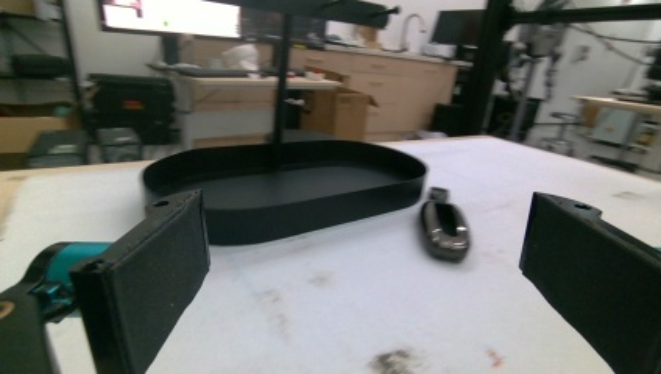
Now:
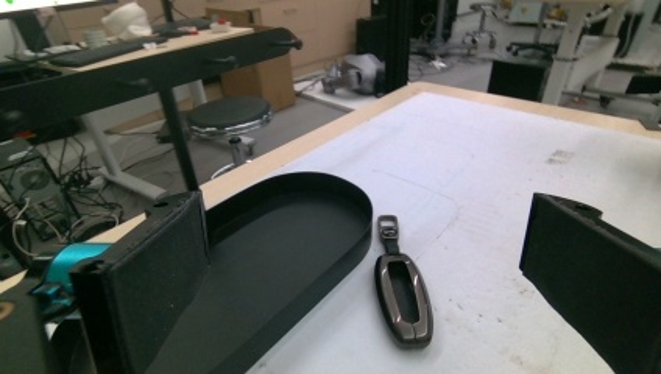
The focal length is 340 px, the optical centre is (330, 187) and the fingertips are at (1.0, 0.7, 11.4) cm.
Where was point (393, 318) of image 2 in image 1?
[432, 230]
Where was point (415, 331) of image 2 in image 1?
[452, 240]
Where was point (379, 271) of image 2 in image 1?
[425, 208]
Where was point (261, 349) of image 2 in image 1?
[303, 227]
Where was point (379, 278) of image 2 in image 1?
[424, 212]
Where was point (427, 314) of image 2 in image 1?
[467, 236]
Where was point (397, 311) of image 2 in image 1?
[438, 228]
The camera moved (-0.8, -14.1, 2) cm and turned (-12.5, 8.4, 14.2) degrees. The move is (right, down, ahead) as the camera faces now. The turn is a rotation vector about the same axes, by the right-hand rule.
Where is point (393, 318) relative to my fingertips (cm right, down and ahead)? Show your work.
In image 1: (432, 230)
Lens distortion: small
Corrected for the turn = (432, 230) rotated by (12.5, -8.4, -14.2) degrees = (378, 136)
Parallax in y = 136 - 318 = -182 px
Pixels from centre = 136 - 187 = -51 px
Depth = (focal length * move down - pixels from centre * move ahead) / parallax = (340 * (-14.1) - (-51) * 2) / (-182) = (-4794 - (-102)) / (-182) = -4692 / (-182) = 25.8 cm
Right of the camera ≈ 4.8 cm
Down from the camera ≈ 10.1 cm
From the fingertips = (right, down, depth) - fingertips = (4.8, 10.1, 25.8) - (1.0, 0.7, 11.4) = (3.8, 9.4, 14.4) cm
Between the fingers? no
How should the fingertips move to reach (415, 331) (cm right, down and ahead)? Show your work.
In image 1: (452, 240)
Lens distortion: small
Corrected for the turn = (452, 240) rotated by (12.5, -8.4, -14.2) degrees = (398, 141)
Parallax in y = 141 - 331 = -190 px
Pixels from centre = 141 - 187 = -46 px
Depth = (focal length * move down - pixels from centre * move ahead) / parallax = (340 * (-14.1) - (-46) * 2) / (-190) = (-4794 - (-92)) / (-190) = -4702 / (-190) = 24.7 cm
Right of the camera = (x - centre x) * depth / focal length = (415 - 330) * 24.7 / 340 = 6.2 cm
Down from the camera = (y - centre y) * depth / focal length = (331 - 187) * 24.7 / 340 = 10.5 cm
From the fingertips = (right, down, depth) - fingertips = (6.2, 10.5, 24.7) - (1.0, 0.7, 11.4) = (5.2, 9.8, 13.3) cm
Between the fingers? no
